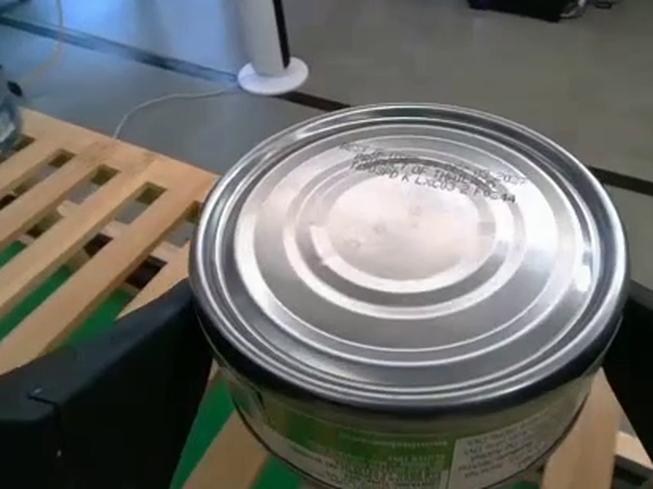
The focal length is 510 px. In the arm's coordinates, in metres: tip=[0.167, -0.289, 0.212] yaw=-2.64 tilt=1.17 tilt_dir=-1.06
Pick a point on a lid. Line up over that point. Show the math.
Lid: at (411, 266)
Going straight down, the gripper lands at: (406, 297)
Gap right in the picture ≈ -0.001 m
Gap up in the picture ≈ -0.010 m (measured in the arm's xy plane; from this camera angle, the point appears above the landing spot)
Picture right, in the arm's axes = (cos(yaw), sin(yaw)) = (cos(-2.64), sin(-2.64)) = (-0.877, -0.481)
Picture up, in the arm's axes = (-sin(yaw), cos(yaw)) = (0.481, -0.877)
Move = gap right × picture right + gap up × picture up = -0.001 × (-0.877, -0.481) + (-0.010) × (0.481, -0.877) = (-0.004, 0.009) m
Goal = tip + move = (0.167, -0.289) + (-0.004, 0.009) = (0.163, -0.280) m
Distance to move = √((-0.004)² + 0.009²) = 0.010 m
Lined up before the move (within 0.02 m)? 0.010 < 0.02, so yes
